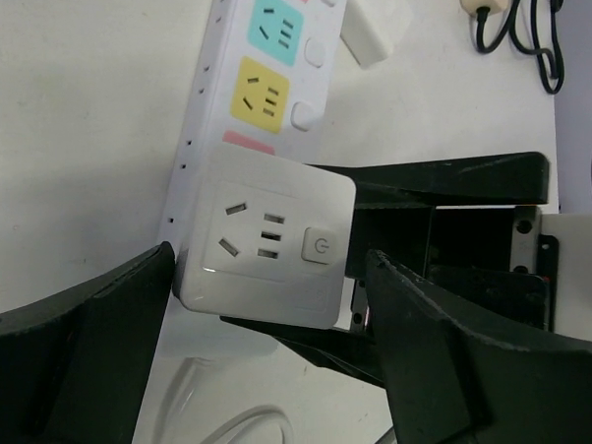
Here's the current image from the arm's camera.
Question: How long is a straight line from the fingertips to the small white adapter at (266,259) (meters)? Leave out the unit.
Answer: 0.008

